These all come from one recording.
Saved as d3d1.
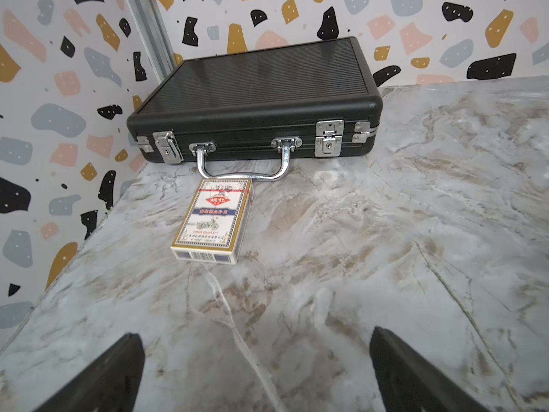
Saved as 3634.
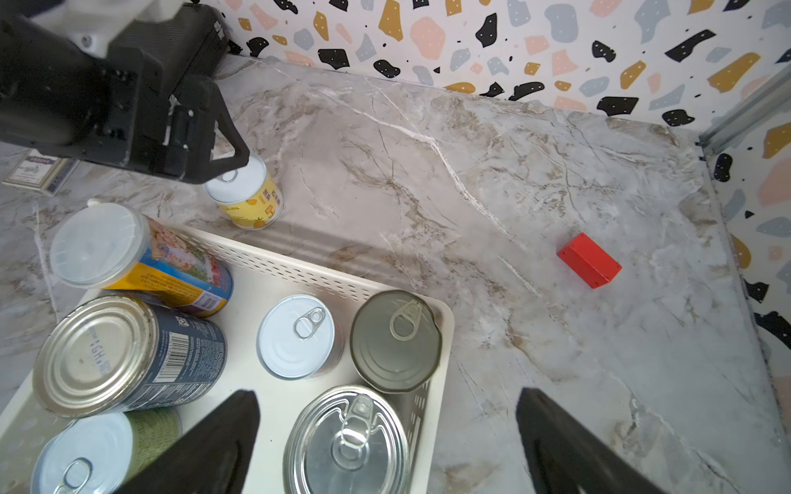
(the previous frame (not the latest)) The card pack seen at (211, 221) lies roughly 14 centimeters from the fingertips.
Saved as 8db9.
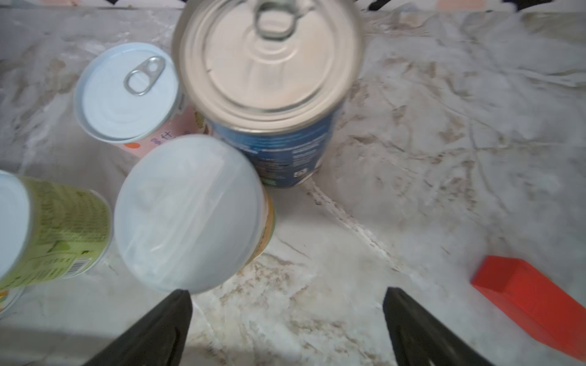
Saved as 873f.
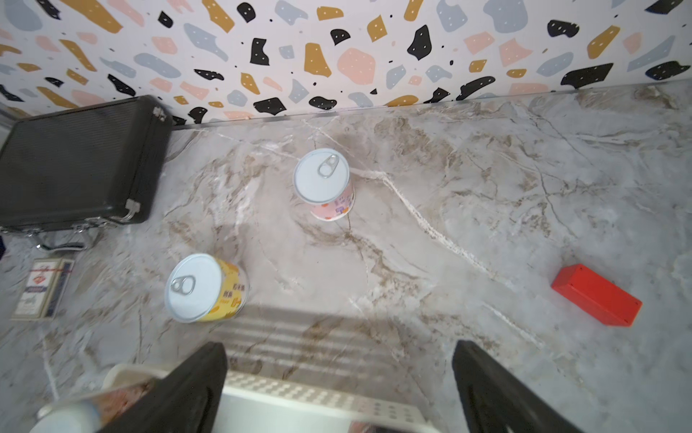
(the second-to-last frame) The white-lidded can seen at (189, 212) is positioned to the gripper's left.
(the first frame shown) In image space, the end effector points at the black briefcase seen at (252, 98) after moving up.
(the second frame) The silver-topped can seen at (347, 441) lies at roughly 19 centimeters from the camera.
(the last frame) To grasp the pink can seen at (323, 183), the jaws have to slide left.
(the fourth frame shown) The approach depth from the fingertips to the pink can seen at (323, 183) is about 23 centimeters.
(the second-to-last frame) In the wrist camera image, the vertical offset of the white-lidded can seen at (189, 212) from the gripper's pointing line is 3 centimeters up.
